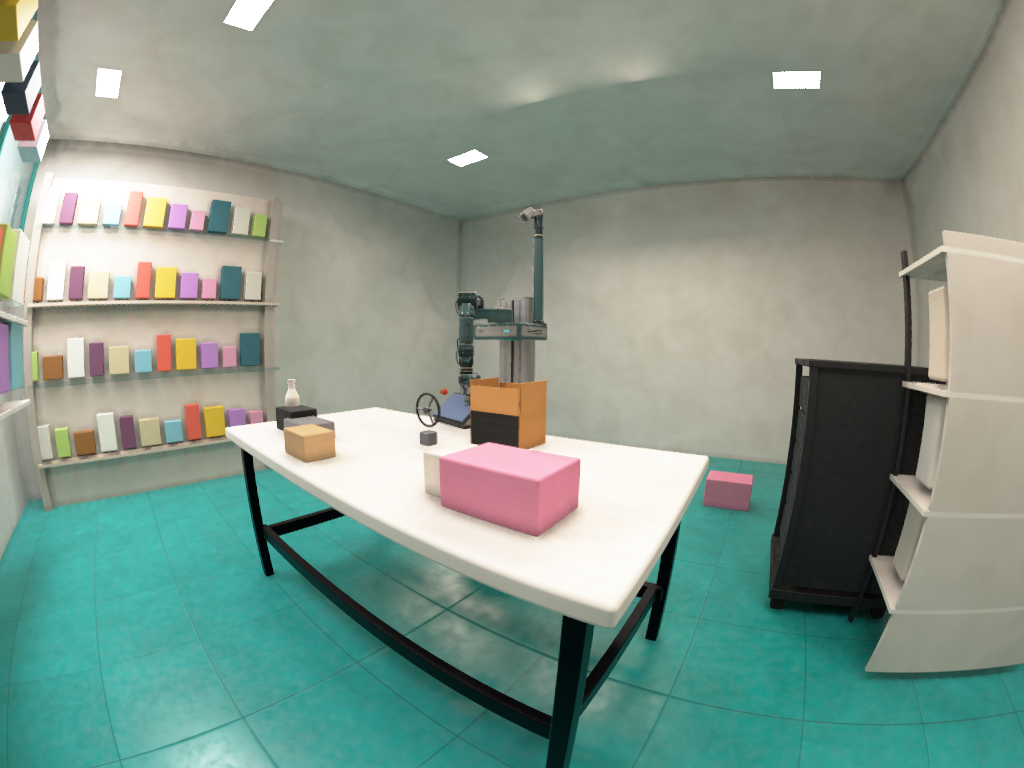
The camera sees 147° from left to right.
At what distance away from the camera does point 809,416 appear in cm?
125.1

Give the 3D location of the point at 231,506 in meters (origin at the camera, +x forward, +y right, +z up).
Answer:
(2.345, -2.082, -0.909)

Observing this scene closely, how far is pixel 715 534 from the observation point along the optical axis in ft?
7.13

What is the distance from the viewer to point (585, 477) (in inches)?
42.60

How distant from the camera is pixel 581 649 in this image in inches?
23.05

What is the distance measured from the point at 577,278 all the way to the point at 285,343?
346.4 cm

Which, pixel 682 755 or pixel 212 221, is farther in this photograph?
pixel 212 221

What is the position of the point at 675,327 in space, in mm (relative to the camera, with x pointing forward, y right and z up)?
(4111, 1805, 624)

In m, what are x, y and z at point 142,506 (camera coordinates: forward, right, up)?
(1.998, -2.819, -0.934)

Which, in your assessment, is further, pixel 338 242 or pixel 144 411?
pixel 338 242

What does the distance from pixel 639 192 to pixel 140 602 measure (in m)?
5.58

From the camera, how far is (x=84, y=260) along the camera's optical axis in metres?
1.69

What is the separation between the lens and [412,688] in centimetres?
105.5

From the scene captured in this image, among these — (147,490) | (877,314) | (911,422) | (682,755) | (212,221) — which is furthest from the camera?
(877,314)

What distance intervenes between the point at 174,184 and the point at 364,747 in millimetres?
4315

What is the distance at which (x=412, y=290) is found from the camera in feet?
16.68

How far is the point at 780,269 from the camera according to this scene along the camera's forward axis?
3367mm

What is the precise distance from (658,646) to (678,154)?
396.9 cm

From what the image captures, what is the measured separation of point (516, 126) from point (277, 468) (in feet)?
10.57

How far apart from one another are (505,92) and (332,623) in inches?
136.20

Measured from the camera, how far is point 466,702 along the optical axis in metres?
1.01

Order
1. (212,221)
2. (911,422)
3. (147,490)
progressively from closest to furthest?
(911,422)
(147,490)
(212,221)
